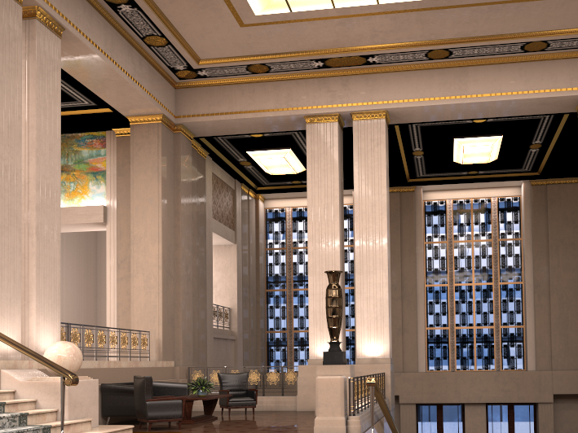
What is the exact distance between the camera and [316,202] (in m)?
15.7

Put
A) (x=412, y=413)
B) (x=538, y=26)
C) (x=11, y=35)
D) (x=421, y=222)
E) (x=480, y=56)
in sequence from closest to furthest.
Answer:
(x=11, y=35) < (x=538, y=26) < (x=480, y=56) < (x=412, y=413) < (x=421, y=222)

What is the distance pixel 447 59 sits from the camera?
15342mm

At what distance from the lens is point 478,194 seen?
73.0 ft

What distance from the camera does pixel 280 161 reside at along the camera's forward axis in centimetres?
1935

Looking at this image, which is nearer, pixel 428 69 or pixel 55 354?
pixel 55 354

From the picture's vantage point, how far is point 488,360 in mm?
21190

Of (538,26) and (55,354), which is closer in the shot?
(55,354)

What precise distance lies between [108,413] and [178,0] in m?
7.20

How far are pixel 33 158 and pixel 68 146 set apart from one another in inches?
249

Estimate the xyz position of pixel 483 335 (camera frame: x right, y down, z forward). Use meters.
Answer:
(5.92, 3.60, 21.37)

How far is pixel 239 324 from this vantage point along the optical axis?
2064 centimetres

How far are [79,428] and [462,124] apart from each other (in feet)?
37.6

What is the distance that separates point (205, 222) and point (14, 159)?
316 inches

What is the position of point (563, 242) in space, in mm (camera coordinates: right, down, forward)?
(8059, 717, 20793)

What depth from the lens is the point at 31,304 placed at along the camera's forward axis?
10.7 meters

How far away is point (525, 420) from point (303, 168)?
977 cm

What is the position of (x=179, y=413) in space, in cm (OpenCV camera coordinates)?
(-168, 300, 1080)

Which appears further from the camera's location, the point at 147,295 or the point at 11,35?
the point at 147,295

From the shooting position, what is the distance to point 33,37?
11.5m

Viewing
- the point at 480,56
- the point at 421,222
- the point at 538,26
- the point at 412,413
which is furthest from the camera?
the point at 421,222

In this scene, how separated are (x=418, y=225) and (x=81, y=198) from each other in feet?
32.7

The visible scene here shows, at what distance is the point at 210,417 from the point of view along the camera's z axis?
12792mm
